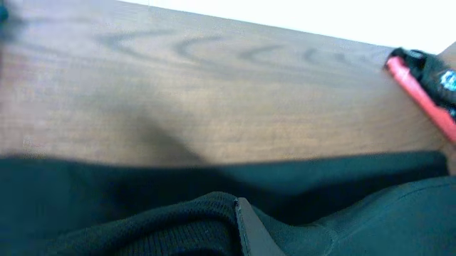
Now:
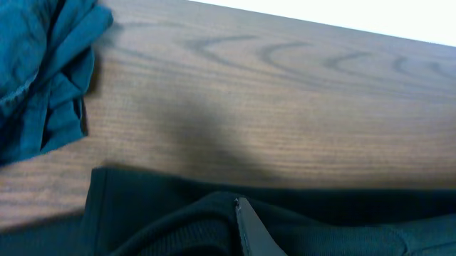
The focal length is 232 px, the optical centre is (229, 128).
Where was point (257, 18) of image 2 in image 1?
[176, 15]
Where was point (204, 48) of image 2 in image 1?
[118, 43]
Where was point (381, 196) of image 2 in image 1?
[281, 166]
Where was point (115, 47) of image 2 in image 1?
[17, 42]
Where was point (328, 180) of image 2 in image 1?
[233, 155]
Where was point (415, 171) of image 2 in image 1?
[312, 143]
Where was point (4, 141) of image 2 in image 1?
out of view
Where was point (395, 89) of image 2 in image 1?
[303, 76]
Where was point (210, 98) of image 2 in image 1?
[122, 89]
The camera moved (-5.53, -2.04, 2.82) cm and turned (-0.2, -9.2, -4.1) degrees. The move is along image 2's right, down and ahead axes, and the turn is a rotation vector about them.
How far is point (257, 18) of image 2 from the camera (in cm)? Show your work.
Same point in image 1: (176, 15)
Lens distortion: small
Without the rotation = (176, 15) rotated by (0.2, 9.2, 4.1) degrees = (222, 14)
Shift in x = 222 - 257 = -35 px
Pixels from centre = 222 - 229 = -7 px
Depth = (focal length · move right - pixels from centre · move ahead) / shift = (232 · (-5.53) - (-7) · 2.82) / (-35) = (-1282.96 - (-19.74)) / (-35) = -1263.22 / (-35) = 36.1 cm
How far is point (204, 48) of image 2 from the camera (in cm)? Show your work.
Same point in image 1: (118, 43)
Lens distortion: small
Without the rotation = (118, 43) rotated by (0.2, 9.2, 4.1) degrees = (167, 41)
Shift in x = 167 - 204 = -37 px
Pixels from centre = 167 - 229 = -62 px
Depth = (focal length · move right - pixels from centre · move ahead) / shift = (232 · (-5.53) - (-62) · 2.82) / (-37) = (-1282.96 - (-174.84)) / (-37) = -1108.12 / (-37) = 29.9 cm
